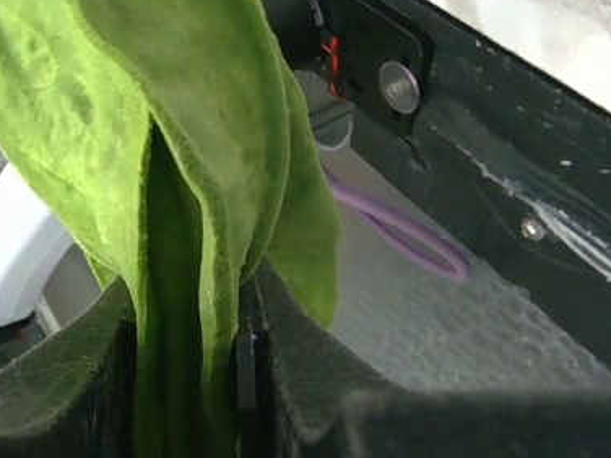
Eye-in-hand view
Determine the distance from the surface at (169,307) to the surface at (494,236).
The distance is about 29.9 centimeters.

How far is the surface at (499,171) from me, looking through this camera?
I'd say 36.1 centimeters.

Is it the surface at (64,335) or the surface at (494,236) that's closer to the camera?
The surface at (64,335) is nearer the lens.

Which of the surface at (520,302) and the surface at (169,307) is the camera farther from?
The farther one is the surface at (520,302).

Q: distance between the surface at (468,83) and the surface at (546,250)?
9.0 centimeters or so.

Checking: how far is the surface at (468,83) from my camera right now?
Around 35.2 centimeters.

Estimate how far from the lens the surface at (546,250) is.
It's about 35.9 centimeters away.

